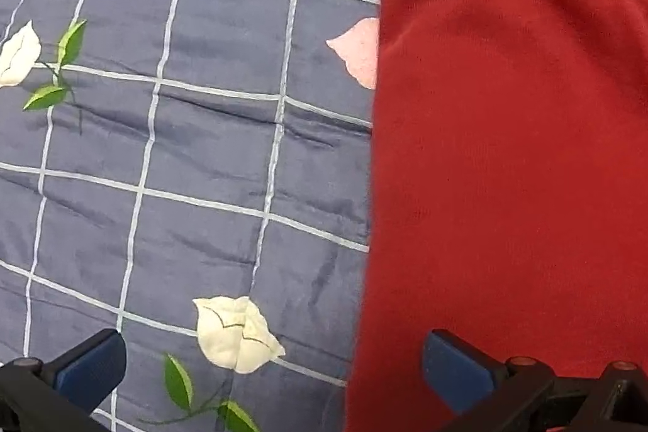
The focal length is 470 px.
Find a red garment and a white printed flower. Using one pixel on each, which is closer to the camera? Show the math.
Red garment: pixel (541, 177), depth ≈ 19.9 cm
White printed flower: pixel (236, 340), depth ≈ 23.6 cm
Compare the depths: 19.9 < 23.6
Answer: red garment
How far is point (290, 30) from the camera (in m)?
0.238
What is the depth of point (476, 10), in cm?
20.7
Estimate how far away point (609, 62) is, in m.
0.192
